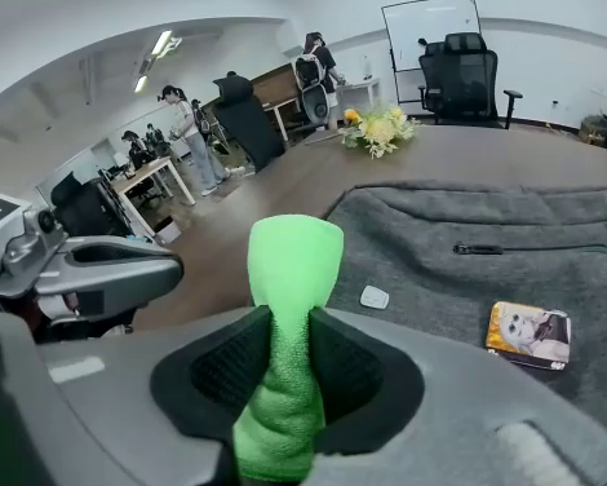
Looking through the camera, the spot at x=205, y=184 is about 265.5 centimeters away.
Looking through the camera, the spot at x=344, y=51 is about 219.3 centimeters away.
Looking through the camera, the spot at x=366, y=83 is about 219.3 centimeters away.
Looking through the camera, the spot at x=297, y=341 is about 10.6 centimeters away.
Looking through the camera, the spot at x=284, y=237 is about 12.4 centimeters away.
Looking through the camera, the spot at x=433, y=313 is about 14.1 centimeters away.
The z-distance from the camera to the spot at x=275, y=167 is 53.7 centimeters.
Between the spot at x=205, y=184 and the spot at x=297, y=341, the distance is 308.5 centimeters.
